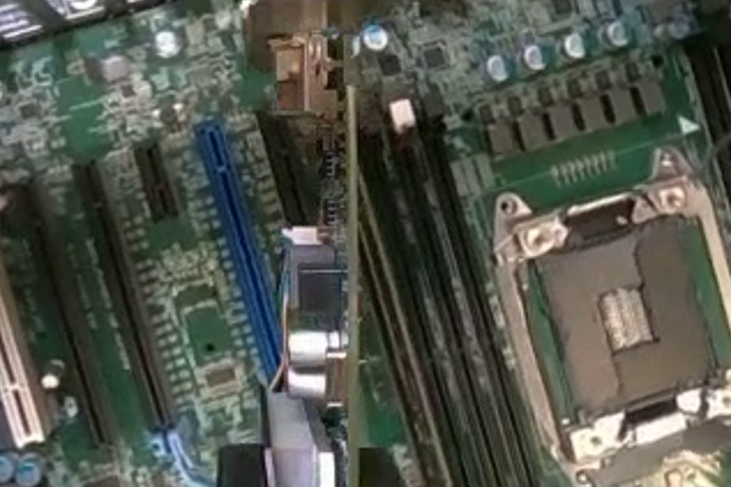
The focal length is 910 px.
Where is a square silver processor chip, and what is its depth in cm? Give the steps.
Position in the image: (626, 324)
Endpoints: (592, 201), (658, 439)
Span in the image = √((658 − 592)² + (439 − 201)²) = 247 px
Actual span ≈ 8.0 cm
Depth = focal length × actual span ÷ span in the image = 910 × 8.0 ÷ 247 = 29.5 cm
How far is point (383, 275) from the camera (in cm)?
29.5
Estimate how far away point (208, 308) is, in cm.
29.8
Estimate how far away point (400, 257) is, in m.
0.294
